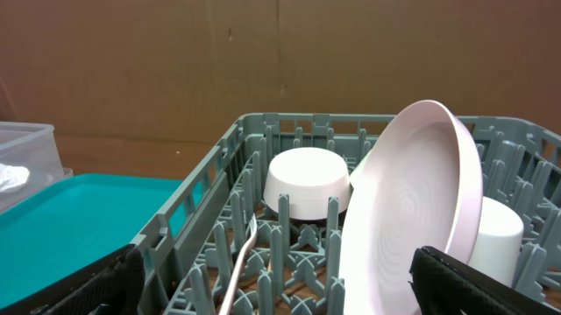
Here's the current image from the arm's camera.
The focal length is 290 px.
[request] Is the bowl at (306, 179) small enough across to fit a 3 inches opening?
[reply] no
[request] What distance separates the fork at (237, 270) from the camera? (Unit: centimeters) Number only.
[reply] 28.2
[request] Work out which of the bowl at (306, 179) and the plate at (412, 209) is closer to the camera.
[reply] plate
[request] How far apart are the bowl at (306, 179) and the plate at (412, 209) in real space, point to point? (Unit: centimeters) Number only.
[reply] 12.0
